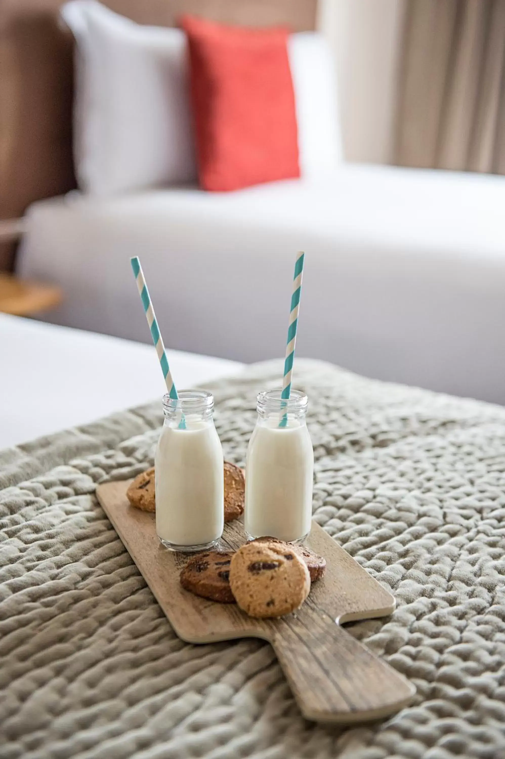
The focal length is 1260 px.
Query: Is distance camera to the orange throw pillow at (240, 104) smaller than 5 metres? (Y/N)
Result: Y
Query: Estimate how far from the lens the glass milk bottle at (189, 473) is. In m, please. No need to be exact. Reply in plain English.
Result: The glass milk bottle at (189, 473) appears at a camera distance of 1.11 metres.
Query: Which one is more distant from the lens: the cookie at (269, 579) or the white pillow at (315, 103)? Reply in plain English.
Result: Of the two, the cookie at (269, 579) and the white pillow at (315, 103), the farther is the white pillow.
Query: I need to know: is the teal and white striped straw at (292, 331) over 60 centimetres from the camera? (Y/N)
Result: Y
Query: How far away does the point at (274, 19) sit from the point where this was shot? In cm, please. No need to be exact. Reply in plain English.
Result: Along the camera's viewing axis, the point at (274, 19) is 350 centimetres out.
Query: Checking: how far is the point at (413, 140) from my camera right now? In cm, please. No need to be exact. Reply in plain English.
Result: Relative to the camera, the point at (413, 140) sits at a depth of 426 centimetres.
